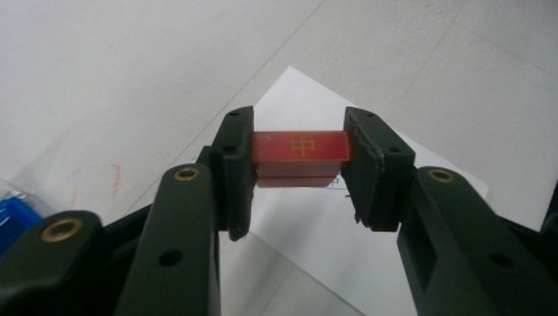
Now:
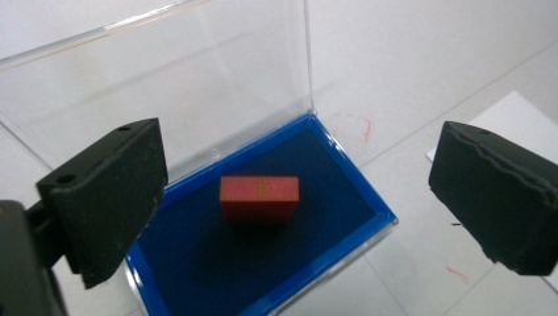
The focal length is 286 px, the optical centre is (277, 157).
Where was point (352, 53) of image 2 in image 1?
[93, 81]
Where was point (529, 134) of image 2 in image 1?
[307, 116]
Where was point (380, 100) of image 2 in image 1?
[132, 133]
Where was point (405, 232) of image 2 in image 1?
hidden
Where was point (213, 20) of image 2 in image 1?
out of view
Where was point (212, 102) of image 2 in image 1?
out of view
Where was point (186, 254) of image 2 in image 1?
out of view
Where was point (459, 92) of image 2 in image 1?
[227, 89]
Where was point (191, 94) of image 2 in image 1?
out of view
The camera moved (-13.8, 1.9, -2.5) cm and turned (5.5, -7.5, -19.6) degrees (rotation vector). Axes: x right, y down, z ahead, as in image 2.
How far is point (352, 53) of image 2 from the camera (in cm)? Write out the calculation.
Same point in image 1: (93, 81)
Lens distortion: small
With the camera's turn undone = (93, 81) rotated by (-5.5, 7.5, 19.6) degrees = (173, 67)
Parallax in x = 173 − 352 = -179 px
Pixels from centre = 173 − 277 = -104 px
Depth = (focal length × move right − pixels from centre × move ahead) ÷ parallax = (286 × (-13.8) − (-104) × (-2.5)) ÷ (-179) = (-3946.8 − 260) ÷ (-179) = -4206.8 ÷ (-179) = 23.5 cm
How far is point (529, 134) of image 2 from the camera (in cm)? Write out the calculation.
Same point in image 1: (307, 116)
Lens distortion: small
With the camera's turn undone = (307, 116) rotated by (-5.5, 7.5, 19.6) degrees = (352, 162)
Parallax in x = 352 − 529 = -177 px
Pixels from centre = 352 − 277 = 75 px
Depth = (focal length × move right − pixels from centre × move ahead) ÷ parallax = (286 × (-13.8) − 75 × (-2.5)) ÷ (-177) = (-3946.8 − (-187.5)) ÷ (-177) = -3759.3 ÷ (-177) = 21.2 cm
